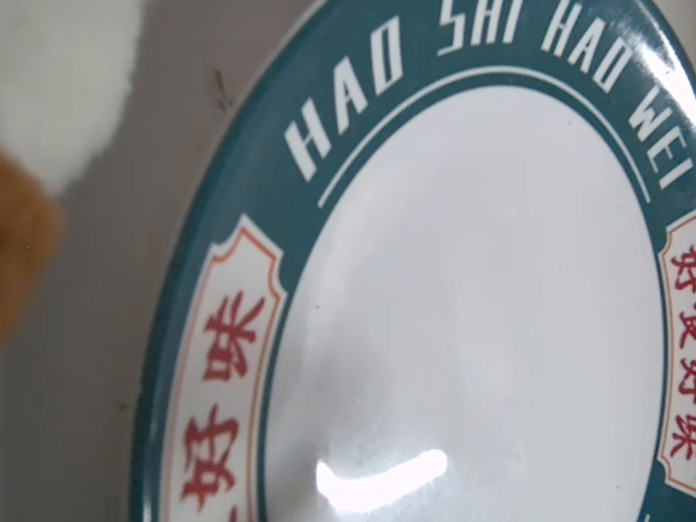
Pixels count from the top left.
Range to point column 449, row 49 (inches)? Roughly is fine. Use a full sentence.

The distance from the camera to point column 449, row 49 is 4 in.

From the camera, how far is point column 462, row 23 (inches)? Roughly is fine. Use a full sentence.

The distance between the lens and point column 462, row 23 is 4 in.

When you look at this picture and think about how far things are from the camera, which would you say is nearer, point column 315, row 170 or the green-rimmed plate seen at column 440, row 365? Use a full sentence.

Between point column 315, row 170 and the green-rimmed plate seen at column 440, row 365, the lens is nearest to point column 315, row 170.

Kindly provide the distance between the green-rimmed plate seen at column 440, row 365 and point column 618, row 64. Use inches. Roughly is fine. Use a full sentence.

The estimated distance from point column 618, row 64 to the green-rimmed plate seen at column 440, row 365 is 3 in.

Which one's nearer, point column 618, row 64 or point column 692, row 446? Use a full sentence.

Comparing how far point column 618, row 64 and point column 692, row 446 are from the camera, the nearer is point column 618, row 64.

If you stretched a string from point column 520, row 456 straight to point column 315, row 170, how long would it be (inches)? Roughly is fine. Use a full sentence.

Between point column 520, row 456 and point column 315, row 170, the distance is 3 in.

